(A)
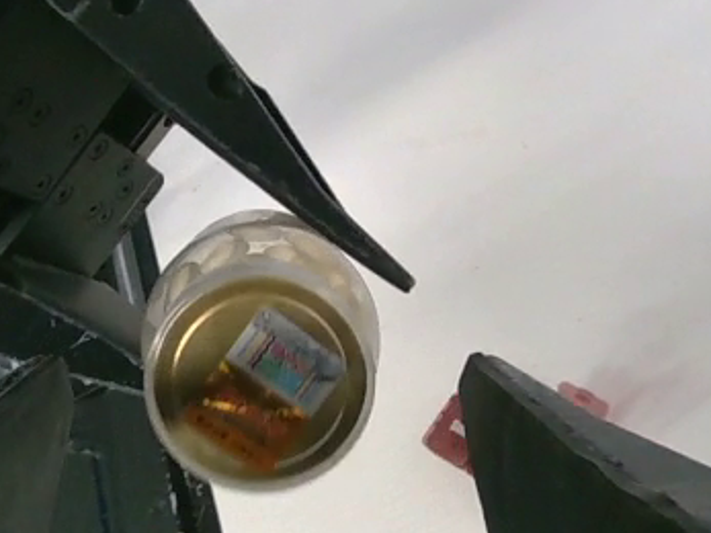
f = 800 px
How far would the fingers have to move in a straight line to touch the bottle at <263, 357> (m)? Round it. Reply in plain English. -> My estimate: 0.01 m.
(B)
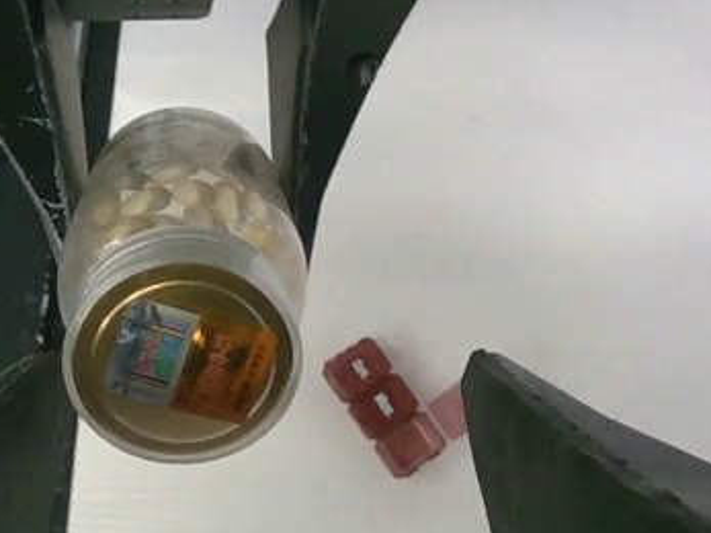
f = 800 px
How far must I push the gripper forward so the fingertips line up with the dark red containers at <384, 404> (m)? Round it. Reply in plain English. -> 0.18 m along the approach axis.
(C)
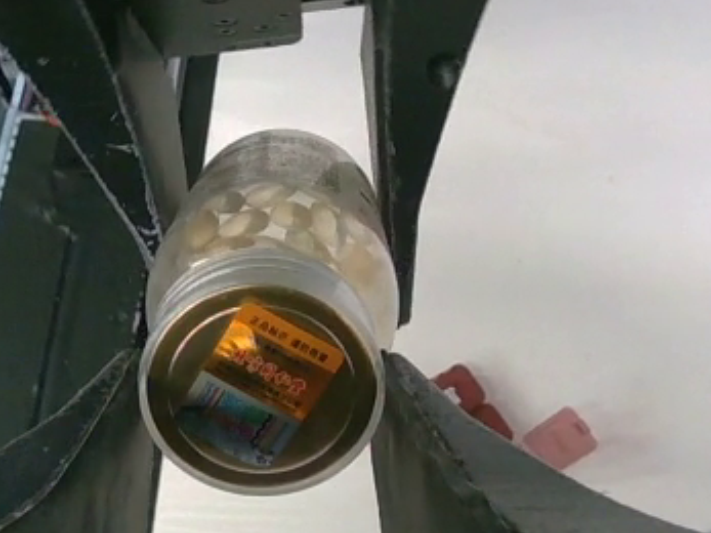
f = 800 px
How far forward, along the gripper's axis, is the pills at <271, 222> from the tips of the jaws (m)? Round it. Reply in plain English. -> 0.02 m more.
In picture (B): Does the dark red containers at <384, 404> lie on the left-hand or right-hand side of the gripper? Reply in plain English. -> Right, as far as I can tell.
